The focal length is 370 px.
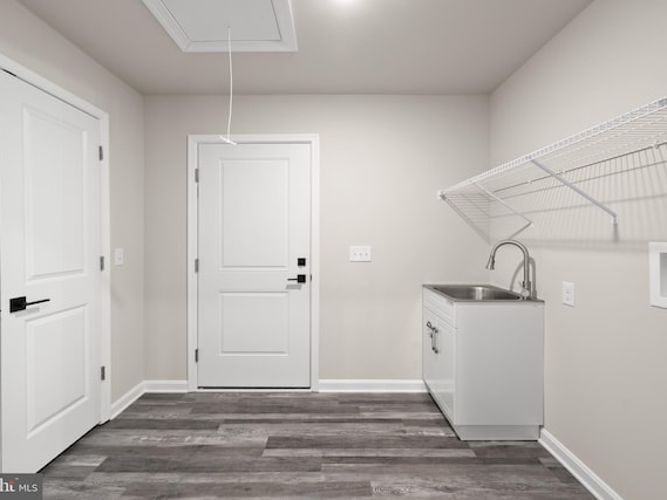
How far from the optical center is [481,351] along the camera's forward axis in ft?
7.61

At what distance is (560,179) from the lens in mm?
1707

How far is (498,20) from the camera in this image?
2.07m

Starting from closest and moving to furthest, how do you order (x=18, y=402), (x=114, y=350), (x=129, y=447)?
(x=18, y=402) → (x=129, y=447) → (x=114, y=350)

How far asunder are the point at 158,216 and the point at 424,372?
2.61 metres

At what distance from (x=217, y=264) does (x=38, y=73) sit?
1685 mm

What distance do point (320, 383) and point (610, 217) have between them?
2381mm

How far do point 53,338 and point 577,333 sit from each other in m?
2.98

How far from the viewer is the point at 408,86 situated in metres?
2.94

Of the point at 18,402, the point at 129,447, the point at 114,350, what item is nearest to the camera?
the point at 18,402

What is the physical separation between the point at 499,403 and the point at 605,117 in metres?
1.74

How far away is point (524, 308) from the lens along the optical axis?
2.33m

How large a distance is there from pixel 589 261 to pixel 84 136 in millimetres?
3106

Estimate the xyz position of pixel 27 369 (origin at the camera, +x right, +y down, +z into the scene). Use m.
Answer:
(-1.62, 0.63, 1.97)

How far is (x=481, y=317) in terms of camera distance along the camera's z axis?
232 cm

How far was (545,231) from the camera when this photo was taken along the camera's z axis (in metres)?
2.32

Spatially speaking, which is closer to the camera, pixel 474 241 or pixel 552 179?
pixel 552 179

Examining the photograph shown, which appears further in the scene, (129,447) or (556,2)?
(129,447)

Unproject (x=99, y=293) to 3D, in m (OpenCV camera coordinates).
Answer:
(-1.62, 0.30, 2.57)

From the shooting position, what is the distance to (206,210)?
10.3 feet

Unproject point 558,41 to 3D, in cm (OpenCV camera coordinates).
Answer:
(134, -124, 218)

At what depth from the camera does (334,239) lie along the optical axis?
3.14 m
